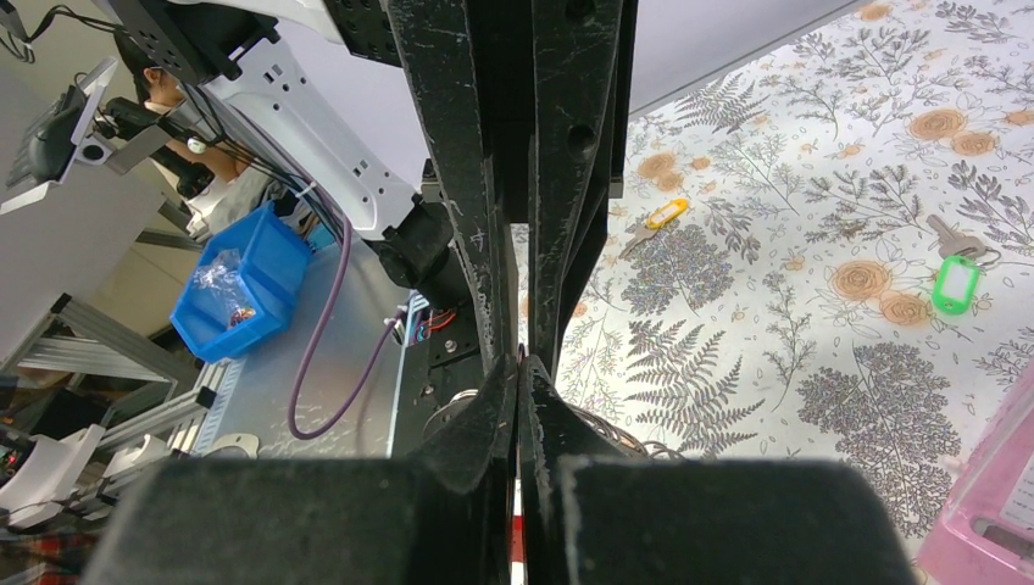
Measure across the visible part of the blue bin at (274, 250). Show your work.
Actual size ≈ 24.2 cm
Opposite edges: (179, 333), (304, 243)
Apparent size = √((304 - 179)² + (333 - 243)²) = 154 px
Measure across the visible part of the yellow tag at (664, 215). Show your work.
Actual size ≈ 5.1 cm
Opposite edges: (647, 227), (687, 200)
Apparent size = √((687 - 647)² + (227 - 200)²) = 48 px
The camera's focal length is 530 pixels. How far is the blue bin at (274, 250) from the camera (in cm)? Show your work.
Depth = focal length · actual size / apparent size = 530 · 24.2 / 154 = 83.3 cm
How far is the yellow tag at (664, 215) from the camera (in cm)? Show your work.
Depth = focal length · actual size / apparent size = 530 · 5.1 / 48 = 56.3 cm
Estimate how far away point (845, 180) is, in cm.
47.8
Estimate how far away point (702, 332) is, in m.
0.455
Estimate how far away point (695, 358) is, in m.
0.442
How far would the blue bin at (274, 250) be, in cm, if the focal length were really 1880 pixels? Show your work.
Depth = focal length · actual size / apparent size = 1880 · 24.2 / 154 = 295.4 cm
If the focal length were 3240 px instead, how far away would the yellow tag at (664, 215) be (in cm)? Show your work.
Depth = focal length · actual size / apparent size = 3240 · 5.1 / 48 = 344.2 cm
